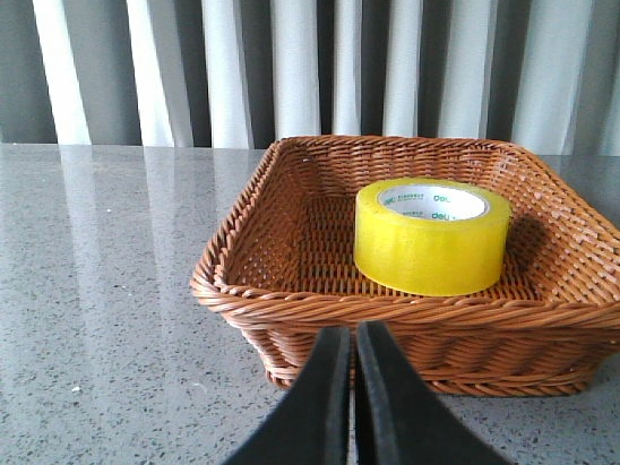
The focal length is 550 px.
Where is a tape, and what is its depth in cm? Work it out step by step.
Position in the image: (428, 234)
Edge pixels: (355, 226), (503, 247)
Size in the image = sqrt((503 - 355)^2 + (247 - 226)^2) = 149 px
Real size ≈ 10.4 cm
Distance from the camera = focal length * real size / size in the image = 550 * 10.4 / 149 = 38.4 cm
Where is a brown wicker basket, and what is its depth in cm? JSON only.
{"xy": [579, 291], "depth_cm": 34.3}
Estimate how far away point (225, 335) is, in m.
0.34
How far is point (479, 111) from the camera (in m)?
0.75
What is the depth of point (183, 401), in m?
0.29
